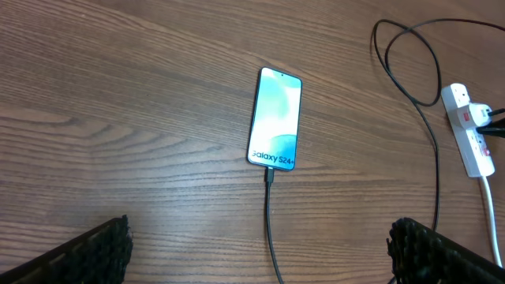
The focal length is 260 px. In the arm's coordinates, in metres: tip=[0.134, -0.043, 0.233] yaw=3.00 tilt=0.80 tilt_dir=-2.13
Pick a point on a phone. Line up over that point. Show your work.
Phone: pixel (276, 117)
Where the gripper would land: (174, 216)
Error right in the picture ≈ 0.137 m
Error up in the picture ≈ 0.146 m
Picture right, in the arm's axes = (cos(yaw), sin(yaw)) = (cos(3.00), sin(3.00)) = (-0.990, 0.141)
Picture up, in the arm's axes = (-sin(yaw), cos(yaw)) = (-0.141, -0.990)
Move = error right × picture right + error up × picture up = 0.137 × (-0.990, 0.141) + 0.146 × (-0.141, -0.990) = (-0.156, -0.125) m
Goal = tip + move = (0.134, -0.043) + (-0.156, -0.125) = (-0.022, -0.168) m
Length of the move = √((-0.156)² + (-0.125)²) = 0.200 m
Lined up to begin with (within 0.02 m)? 0.200 ≥ 0.02, so no
